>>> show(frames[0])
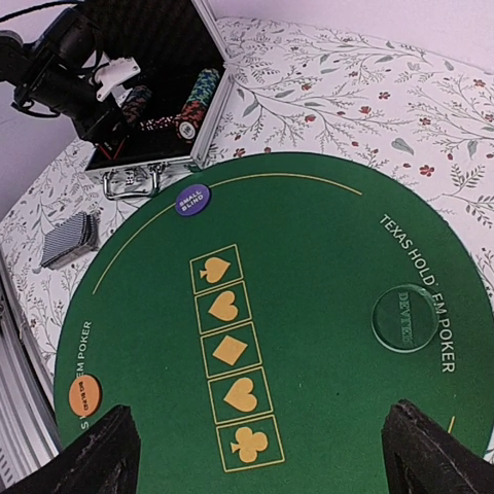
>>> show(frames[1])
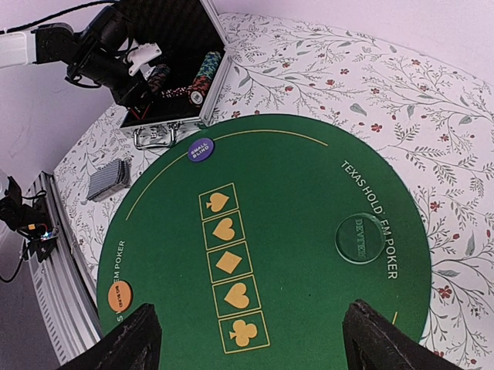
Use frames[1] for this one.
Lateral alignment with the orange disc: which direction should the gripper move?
left
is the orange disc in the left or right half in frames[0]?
left
